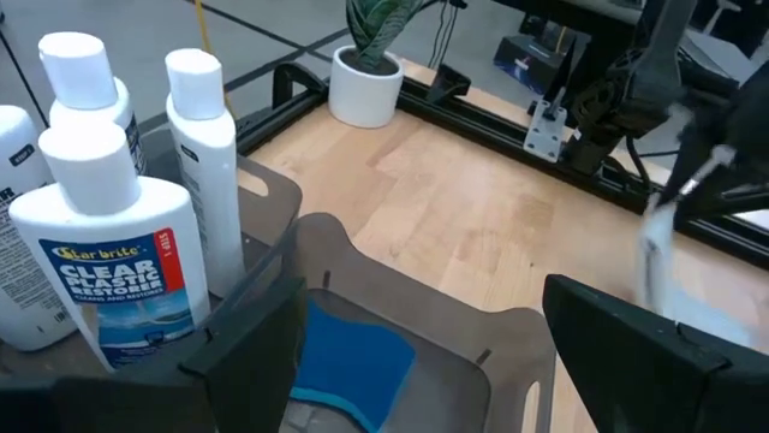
Prompt: As seen in the frame, on which horizontal side of the fingertips is the white cap near [73, 53]? Format: JSON
Response: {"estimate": "left"}

Prompt: To drag the white cap near [73, 53] across to the white bottle near [105, 224], does it go up or down in the image? Format: JSON
Response: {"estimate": "down"}

Prompt: Is advancing the gripper 20 cm too little to take its fingertips up to the white cap near [73, 53]? Format: JSON
Response: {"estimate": false}

Prompt: Should the gripper move right or left so that it ends up closer to the white bottle near [105, 224]? Format: JSON
Response: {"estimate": "left"}

